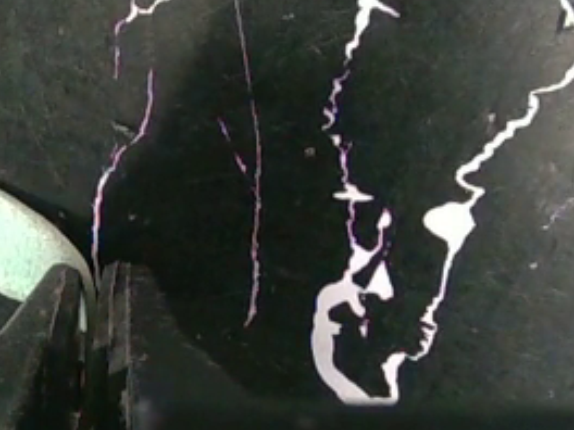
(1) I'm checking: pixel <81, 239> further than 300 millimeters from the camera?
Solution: no
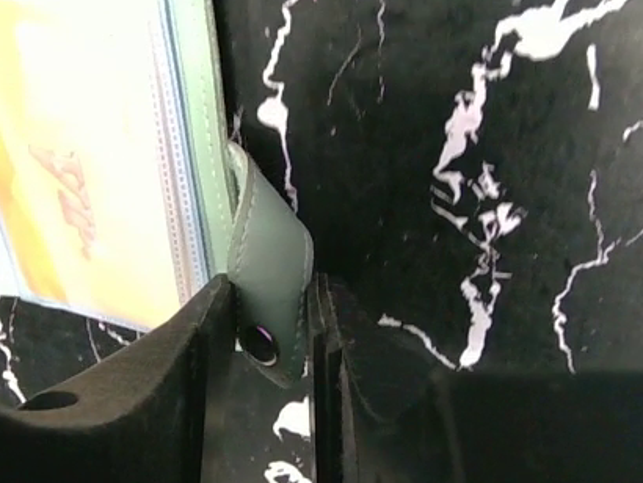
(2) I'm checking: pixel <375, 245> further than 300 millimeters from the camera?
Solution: no
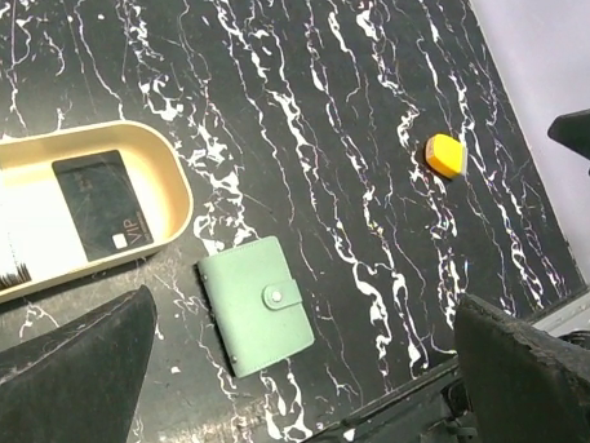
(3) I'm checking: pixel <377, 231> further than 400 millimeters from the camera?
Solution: yes
